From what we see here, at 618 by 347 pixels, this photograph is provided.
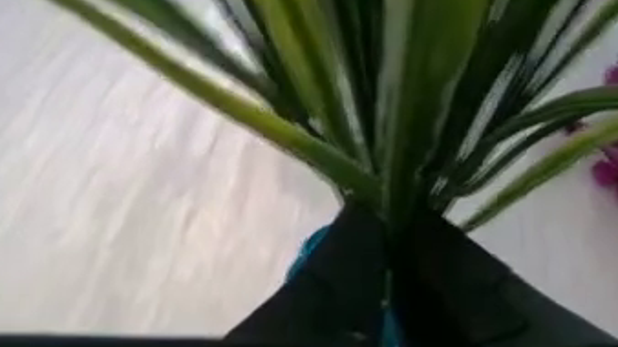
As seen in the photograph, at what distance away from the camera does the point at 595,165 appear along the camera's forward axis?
0.311 m

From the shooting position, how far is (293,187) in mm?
295

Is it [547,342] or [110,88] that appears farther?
[110,88]

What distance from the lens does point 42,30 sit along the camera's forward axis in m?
0.335

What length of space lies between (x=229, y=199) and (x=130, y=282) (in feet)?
0.188

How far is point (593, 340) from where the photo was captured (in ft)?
0.198

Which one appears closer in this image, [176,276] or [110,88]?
[176,276]

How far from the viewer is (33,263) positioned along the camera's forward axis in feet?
0.878

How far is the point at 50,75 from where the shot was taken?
1.049 feet

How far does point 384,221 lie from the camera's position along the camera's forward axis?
0.094m

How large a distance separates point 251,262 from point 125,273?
55 millimetres

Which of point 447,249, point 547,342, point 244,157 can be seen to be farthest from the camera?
point 244,157

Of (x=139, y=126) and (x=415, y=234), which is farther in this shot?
(x=139, y=126)

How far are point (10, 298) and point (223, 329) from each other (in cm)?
9.2

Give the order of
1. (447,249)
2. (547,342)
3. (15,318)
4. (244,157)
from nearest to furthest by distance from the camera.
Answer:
(547,342) < (447,249) < (15,318) < (244,157)

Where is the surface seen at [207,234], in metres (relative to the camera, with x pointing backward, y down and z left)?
(-0.280, 0.028, 0.047)

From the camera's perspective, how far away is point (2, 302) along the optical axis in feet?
0.846

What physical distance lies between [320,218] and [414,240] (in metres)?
0.201

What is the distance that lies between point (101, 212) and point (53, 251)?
0.085 ft

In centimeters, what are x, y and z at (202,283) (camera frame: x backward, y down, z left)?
(-26.7, 4.8, 4.7)

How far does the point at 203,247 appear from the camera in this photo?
0.276 meters

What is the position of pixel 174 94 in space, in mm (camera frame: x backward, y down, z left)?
(-319, -43, 72)

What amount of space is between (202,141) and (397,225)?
224 millimetres
